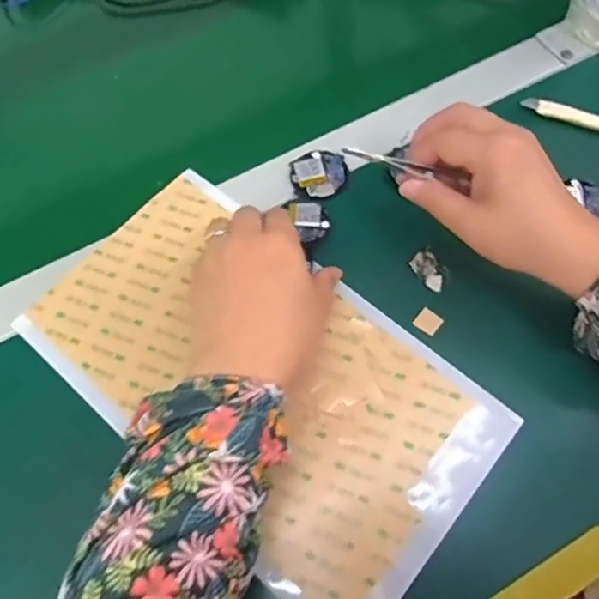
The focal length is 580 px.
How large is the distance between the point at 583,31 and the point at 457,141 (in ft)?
0.821

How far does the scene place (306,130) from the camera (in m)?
0.989

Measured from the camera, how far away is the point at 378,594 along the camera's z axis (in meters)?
0.330

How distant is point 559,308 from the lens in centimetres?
37.7

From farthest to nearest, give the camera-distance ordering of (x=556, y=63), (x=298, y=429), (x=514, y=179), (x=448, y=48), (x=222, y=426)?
(x=448, y=48), (x=556, y=63), (x=298, y=429), (x=514, y=179), (x=222, y=426)

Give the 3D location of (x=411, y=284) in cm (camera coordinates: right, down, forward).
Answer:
(7.9, -1.1, 40.6)

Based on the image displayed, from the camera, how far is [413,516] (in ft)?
1.135

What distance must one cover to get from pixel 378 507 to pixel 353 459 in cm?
3.1

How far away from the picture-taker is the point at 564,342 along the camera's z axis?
0.377 meters

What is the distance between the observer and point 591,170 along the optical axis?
469mm

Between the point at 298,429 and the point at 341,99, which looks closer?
the point at 298,429

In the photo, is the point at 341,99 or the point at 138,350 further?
the point at 341,99

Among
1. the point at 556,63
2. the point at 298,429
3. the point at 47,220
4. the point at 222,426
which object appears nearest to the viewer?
the point at 222,426

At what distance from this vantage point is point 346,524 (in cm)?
34.4

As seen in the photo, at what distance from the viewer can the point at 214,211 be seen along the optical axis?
0.436m

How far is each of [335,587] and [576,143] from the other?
1.230ft

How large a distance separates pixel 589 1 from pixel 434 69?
407 mm

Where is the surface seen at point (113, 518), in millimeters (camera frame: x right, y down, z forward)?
(-84, 99, 270)

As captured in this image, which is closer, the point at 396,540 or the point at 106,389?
the point at 396,540

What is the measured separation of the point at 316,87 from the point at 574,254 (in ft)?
2.310

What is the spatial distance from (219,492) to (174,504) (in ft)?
0.067

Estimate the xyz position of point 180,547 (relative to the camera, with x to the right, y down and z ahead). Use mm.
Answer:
(-51, 106, 255)

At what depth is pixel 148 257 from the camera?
0.421m
